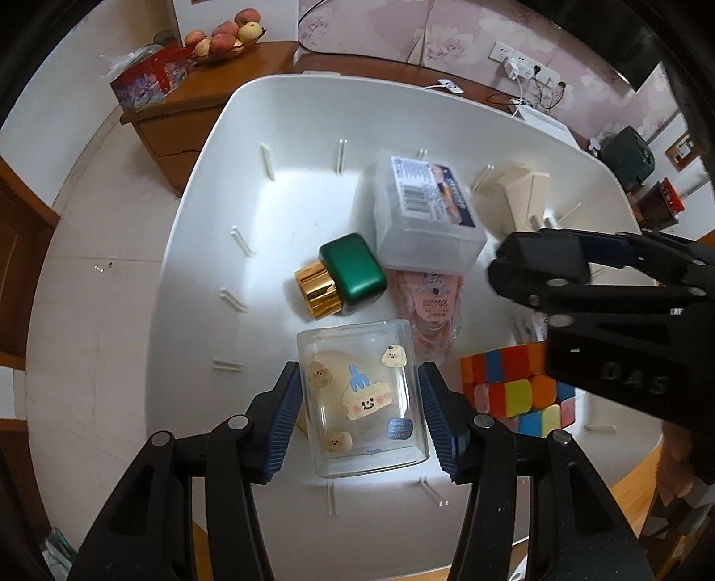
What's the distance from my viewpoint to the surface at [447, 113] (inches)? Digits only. 5.5
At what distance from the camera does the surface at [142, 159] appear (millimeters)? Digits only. 913
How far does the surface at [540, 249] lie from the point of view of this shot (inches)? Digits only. 4.4
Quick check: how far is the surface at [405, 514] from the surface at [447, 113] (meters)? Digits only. 0.229
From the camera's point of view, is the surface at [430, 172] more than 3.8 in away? Yes.
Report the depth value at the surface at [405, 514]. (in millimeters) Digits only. 104
